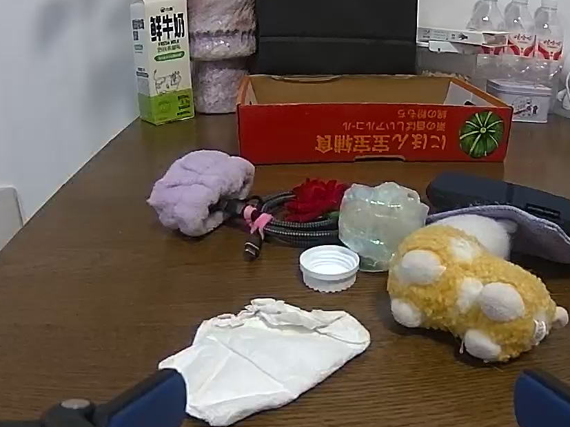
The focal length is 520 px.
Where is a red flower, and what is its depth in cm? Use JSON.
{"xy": [300, 213], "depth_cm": 41.5}
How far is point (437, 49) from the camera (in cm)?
80.7
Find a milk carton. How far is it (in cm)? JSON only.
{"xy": [160, 62], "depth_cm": 73.0}
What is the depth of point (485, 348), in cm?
27.5
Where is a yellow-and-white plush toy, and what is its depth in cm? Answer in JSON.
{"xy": [472, 301], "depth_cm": 27.7}
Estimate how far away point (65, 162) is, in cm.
95.2
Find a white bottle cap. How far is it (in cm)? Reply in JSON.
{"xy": [329, 266], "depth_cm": 35.6}
